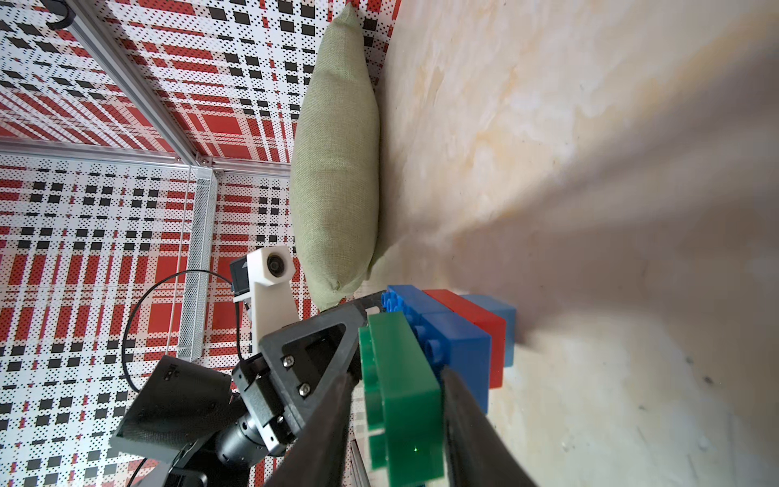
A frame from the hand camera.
[request] need to line up on the green studded plastic brick @ x=405, y=380, how much each way
Answer in a sentence.
[reply] That's 0.3 centimeters to the right and 1.3 centimeters up.
